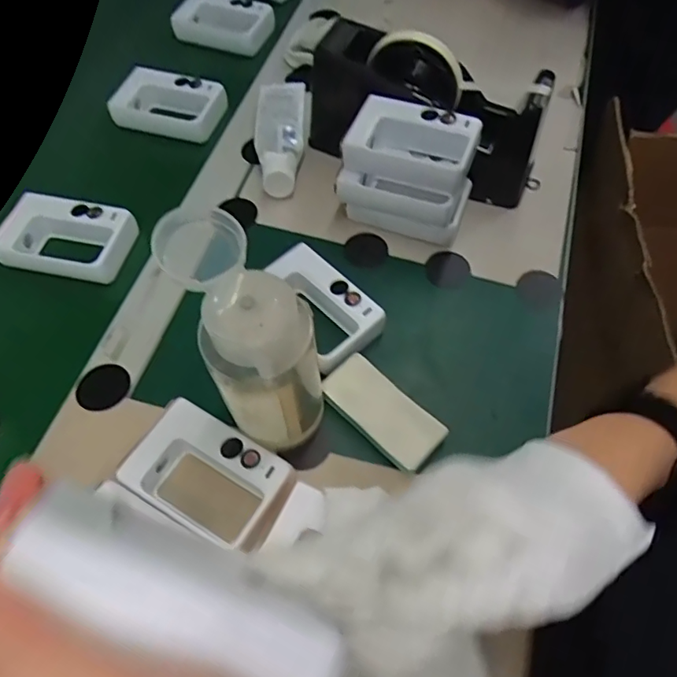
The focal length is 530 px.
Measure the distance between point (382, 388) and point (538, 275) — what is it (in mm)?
178

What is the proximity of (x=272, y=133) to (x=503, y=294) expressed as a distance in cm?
26.9

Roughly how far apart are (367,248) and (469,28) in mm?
414

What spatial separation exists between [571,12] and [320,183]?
1.251ft

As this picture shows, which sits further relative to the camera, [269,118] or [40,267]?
[269,118]

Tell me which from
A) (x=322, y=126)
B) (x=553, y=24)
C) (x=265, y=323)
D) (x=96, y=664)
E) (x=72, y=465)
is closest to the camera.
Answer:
(x=96, y=664)

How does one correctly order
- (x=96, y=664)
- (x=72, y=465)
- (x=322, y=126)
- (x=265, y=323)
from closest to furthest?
(x=96, y=664)
(x=265, y=323)
(x=72, y=465)
(x=322, y=126)

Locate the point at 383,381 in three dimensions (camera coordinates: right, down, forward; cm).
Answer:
(3.2, 3.1, 37.2)

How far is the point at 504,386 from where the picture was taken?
1.341 feet

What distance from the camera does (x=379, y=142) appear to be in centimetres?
43.9

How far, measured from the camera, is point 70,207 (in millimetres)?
462

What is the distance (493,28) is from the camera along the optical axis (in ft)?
2.113

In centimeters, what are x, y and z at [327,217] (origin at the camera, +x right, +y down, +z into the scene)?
(-0.9, -10.8, 47.5)

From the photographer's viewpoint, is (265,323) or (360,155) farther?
(360,155)

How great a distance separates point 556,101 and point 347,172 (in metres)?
0.266

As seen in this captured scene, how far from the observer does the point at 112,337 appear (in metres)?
0.417

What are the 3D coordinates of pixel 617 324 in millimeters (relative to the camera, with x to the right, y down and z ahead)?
(285, -14, 526)

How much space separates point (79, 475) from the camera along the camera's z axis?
1.165 ft

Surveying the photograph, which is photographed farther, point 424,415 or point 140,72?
point 140,72

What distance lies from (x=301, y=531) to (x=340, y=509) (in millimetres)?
26

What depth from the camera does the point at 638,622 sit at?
0.989 ft

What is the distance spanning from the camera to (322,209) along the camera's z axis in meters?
0.483

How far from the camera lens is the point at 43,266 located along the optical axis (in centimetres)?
44.6
